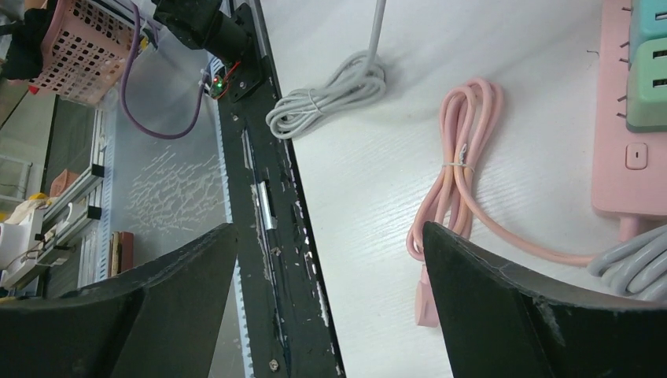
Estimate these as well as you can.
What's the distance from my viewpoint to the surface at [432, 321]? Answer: 26.7 cm.
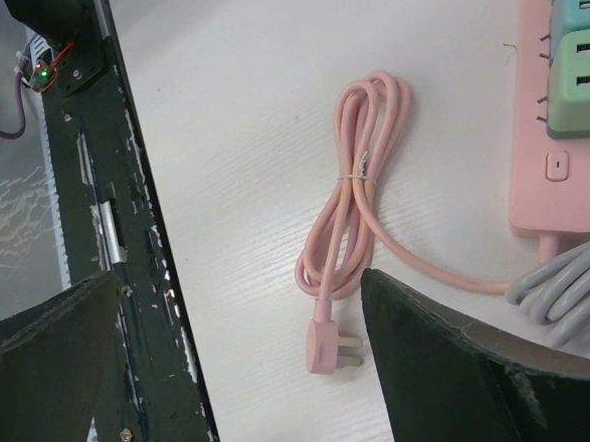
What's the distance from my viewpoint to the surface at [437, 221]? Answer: 30.9 cm.
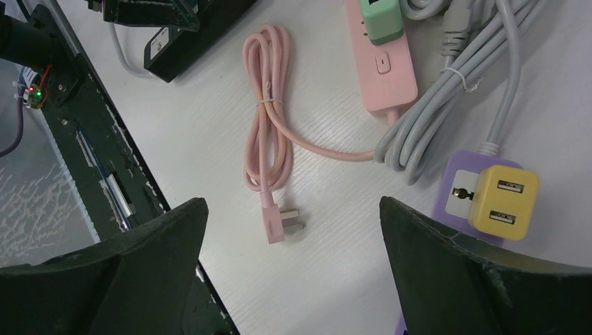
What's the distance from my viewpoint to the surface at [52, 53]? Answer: 46.9 cm.
